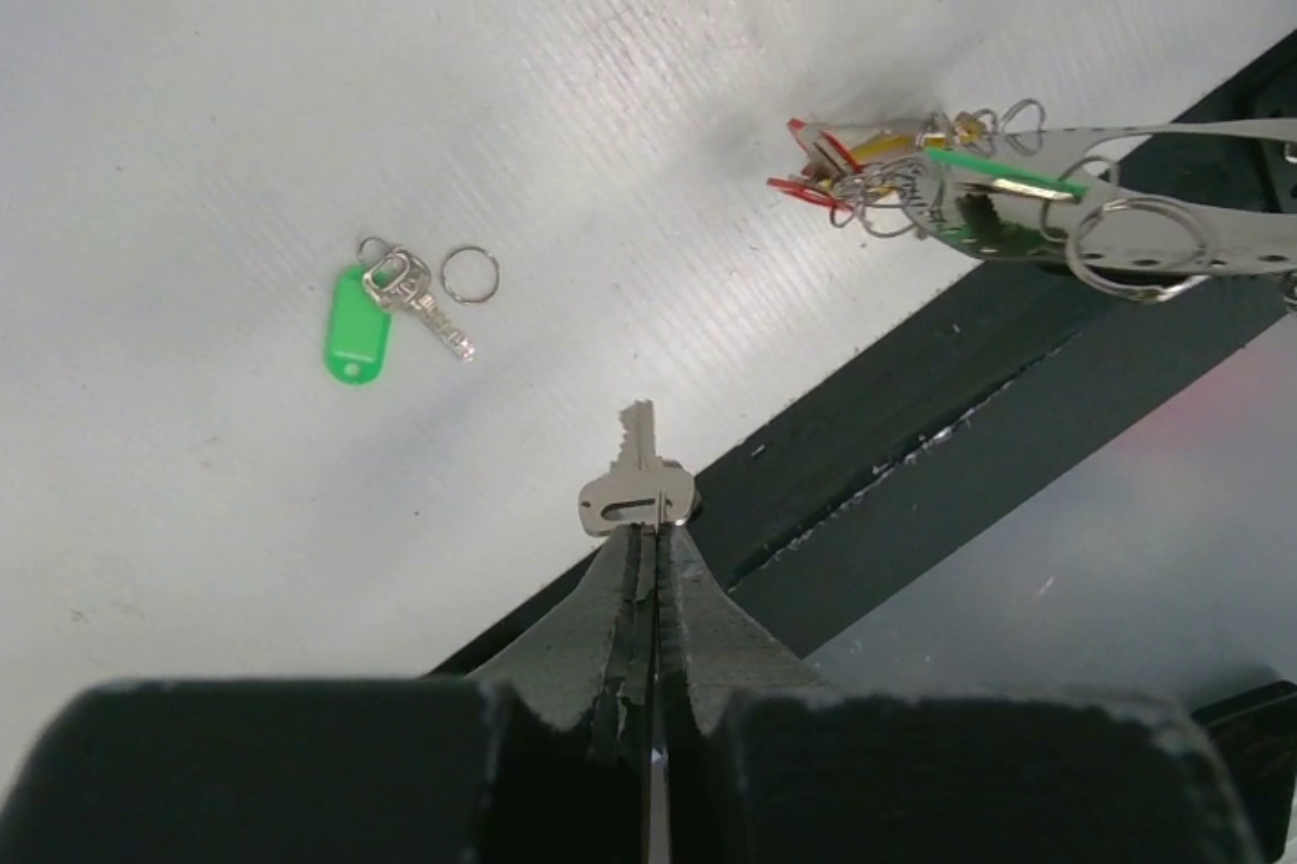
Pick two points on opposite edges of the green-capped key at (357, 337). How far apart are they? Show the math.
Physical size ~ 3.9 cm
Edges: (350, 382), (365, 289)
Size in the image = sqrt((365 - 350)**2 + (382 - 289)**2) = 94 px
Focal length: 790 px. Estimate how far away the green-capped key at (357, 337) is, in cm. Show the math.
Distance = focal length * physical size / size in the image = 790 * 3.9 / 94 = 32.8 cm
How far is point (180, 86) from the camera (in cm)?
28.0
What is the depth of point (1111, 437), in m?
0.411
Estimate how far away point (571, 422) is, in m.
0.353
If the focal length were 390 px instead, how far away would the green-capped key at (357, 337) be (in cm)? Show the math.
Distance = focal length * physical size / size in the image = 390 * 3.9 / 94 = 16.2 cm
